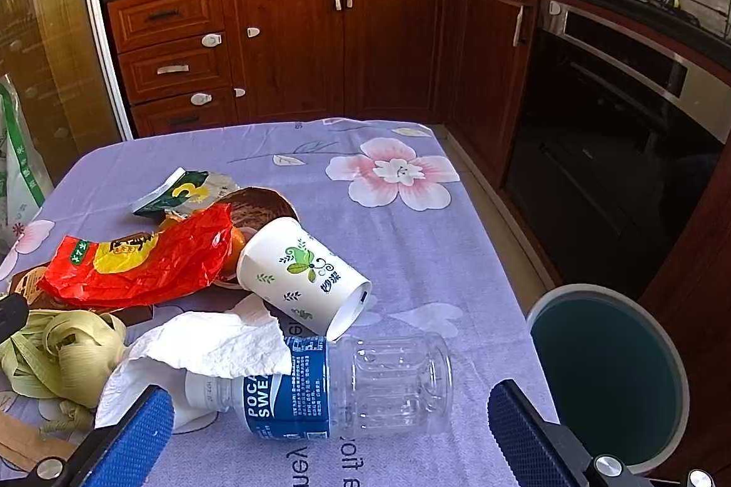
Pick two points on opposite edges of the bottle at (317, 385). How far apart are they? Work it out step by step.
Physical size ≈ 5.8 cm
Endpoints: (317, 336), (319, 437)
Size in pixels = √((319 − 317)² + (437 − 336)²) = 101 px
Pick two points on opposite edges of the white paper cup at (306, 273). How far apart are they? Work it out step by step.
Physical size ≈ 5.4 cm
Endpoints: (279, 309), (326, 248)
Size in pixels = √((326 − 279)² + (309 − 248)²) = 77 px
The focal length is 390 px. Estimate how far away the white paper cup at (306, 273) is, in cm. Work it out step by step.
Depth = focal length × physical size / size in pixels = 390 × 5.4 / 77 = 27.4 cm
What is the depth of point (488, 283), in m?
0.33
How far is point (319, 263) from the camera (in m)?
0.26
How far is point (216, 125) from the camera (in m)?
1.34
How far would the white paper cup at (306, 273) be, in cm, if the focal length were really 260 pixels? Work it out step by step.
Depth = focal length × physical size / size in pixels = 260 × 5.4 / 77 = 18.2 cm
